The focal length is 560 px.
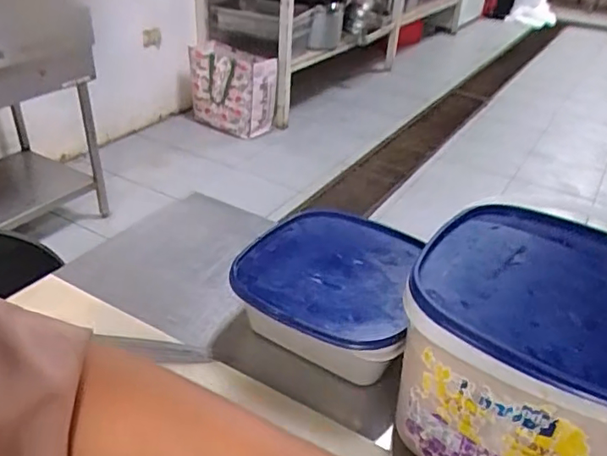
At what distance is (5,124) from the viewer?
2492mm

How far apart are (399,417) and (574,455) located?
6.31 inches

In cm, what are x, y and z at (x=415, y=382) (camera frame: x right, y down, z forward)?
(9.5, 13.1, 47.5)

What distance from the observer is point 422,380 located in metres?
0.464

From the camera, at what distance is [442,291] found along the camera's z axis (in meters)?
0.445

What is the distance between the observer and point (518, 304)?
443 mm

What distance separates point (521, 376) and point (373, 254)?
0.313 m

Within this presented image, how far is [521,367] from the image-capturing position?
0.382 m

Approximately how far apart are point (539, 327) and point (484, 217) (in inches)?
6.06

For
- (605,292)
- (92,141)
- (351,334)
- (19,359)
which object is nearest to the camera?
(19,359)

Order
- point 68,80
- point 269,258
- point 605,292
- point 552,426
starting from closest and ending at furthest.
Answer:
point 552,426, point 605,292, point 269,258, point 68,80

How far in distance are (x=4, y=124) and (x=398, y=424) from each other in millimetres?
2496

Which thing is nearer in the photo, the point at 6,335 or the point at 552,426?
the point at 6,335

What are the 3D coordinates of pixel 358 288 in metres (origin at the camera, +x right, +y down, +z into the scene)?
(0.061, 0.067, 0.620)

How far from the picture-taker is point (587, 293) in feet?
1.501

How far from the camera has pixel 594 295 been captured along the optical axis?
18.00 inches

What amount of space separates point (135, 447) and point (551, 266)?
370mm

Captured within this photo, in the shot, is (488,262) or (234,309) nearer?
(488,262)

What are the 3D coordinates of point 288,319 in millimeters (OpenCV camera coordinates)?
(-15, 92, 558)

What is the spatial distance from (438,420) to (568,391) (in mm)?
126

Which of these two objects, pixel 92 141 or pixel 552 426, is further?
pixel 92 141

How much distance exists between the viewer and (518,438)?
1.374 feet

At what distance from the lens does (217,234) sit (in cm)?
84.9
